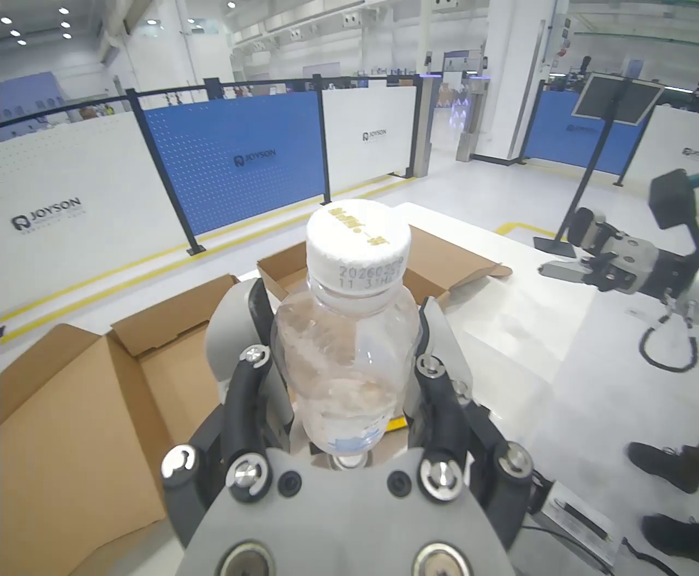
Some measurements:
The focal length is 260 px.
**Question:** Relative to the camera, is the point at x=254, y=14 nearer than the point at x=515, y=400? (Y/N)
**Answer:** N

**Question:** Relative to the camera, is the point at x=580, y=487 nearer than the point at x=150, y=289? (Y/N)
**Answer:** Y

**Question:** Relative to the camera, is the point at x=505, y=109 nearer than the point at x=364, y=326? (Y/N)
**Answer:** N

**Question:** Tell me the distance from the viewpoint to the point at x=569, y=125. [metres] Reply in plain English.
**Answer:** About 3.27 m.

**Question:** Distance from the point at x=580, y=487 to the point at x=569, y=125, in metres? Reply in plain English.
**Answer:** It's about 4.46 m.

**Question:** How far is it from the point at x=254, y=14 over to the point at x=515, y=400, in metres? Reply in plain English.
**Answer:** About 3.99 m apart.

